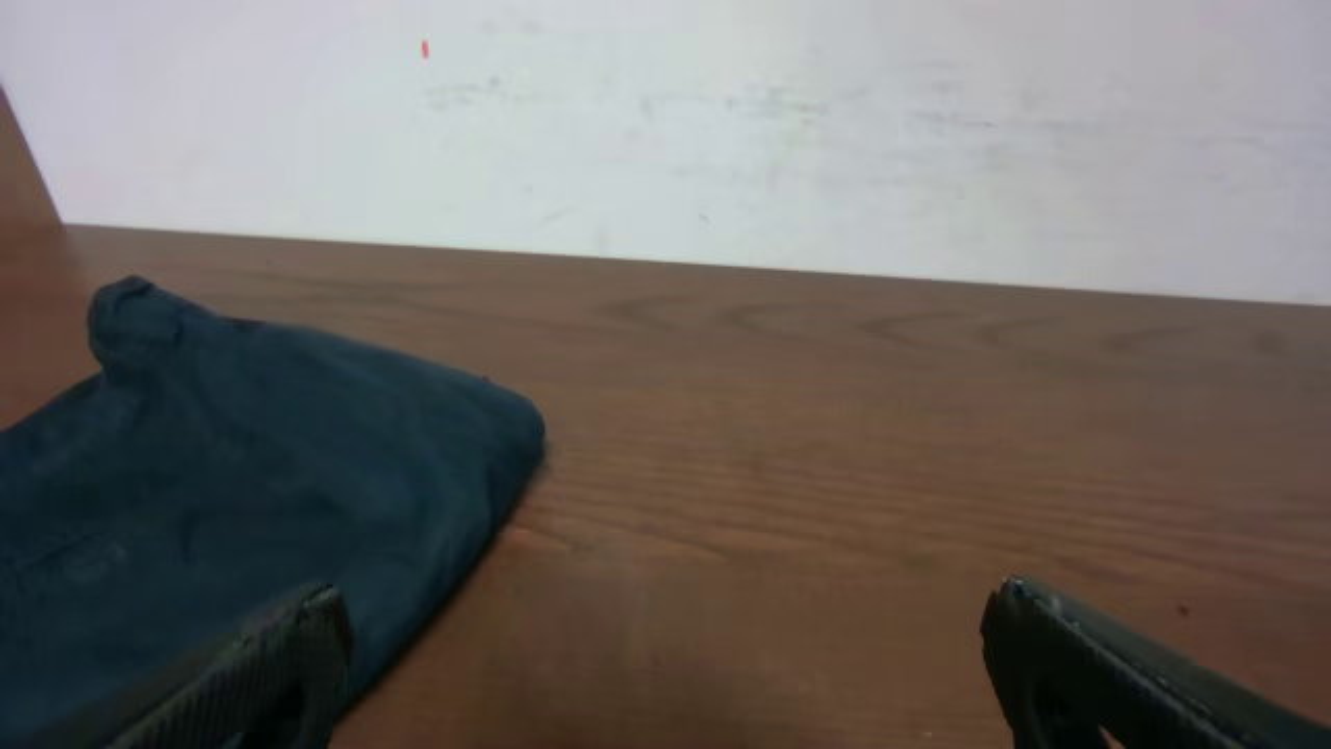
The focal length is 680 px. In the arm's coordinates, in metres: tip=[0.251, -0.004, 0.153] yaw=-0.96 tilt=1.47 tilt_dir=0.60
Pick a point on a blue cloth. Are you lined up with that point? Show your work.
Blue cloth: at (271, 458)
Going straight down, the gripper lands: below the picture
Offset right in the picture ≈ -0.170 m
Offset up in the picture ≈ 0.174 m
Picture right, in the arm's axes = (cos(yaw), sin(yaw)) = (cos(-0.96), sin(-0.96)) = (0.574, -0.819)
Picture up, in the arm's axes = (-sin(yaw), cos(yaw)) = (0.819, 0.574)
Move = offset right * picture right + offset up * picture up = -0.170 * (0.574, -0.819) + 0.174 * (0.819, 0.574) = (0.045, 0.239) m
New position = tip + move = (0.251, -0.004) + (0.045, 0.239) = (0.296, 0.235) m
Length of the move = sqrt(0.045^2 + 0.239^2) = 0.243 m
Lined up (within 0.02 m)? 0.243 >= 0.02, so no
